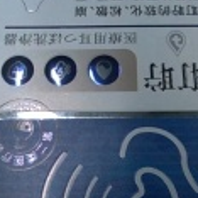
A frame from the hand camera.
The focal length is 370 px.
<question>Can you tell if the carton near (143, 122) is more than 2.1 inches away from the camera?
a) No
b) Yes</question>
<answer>b</answer>
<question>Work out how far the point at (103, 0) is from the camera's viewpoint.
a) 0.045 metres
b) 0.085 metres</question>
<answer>b</answer>
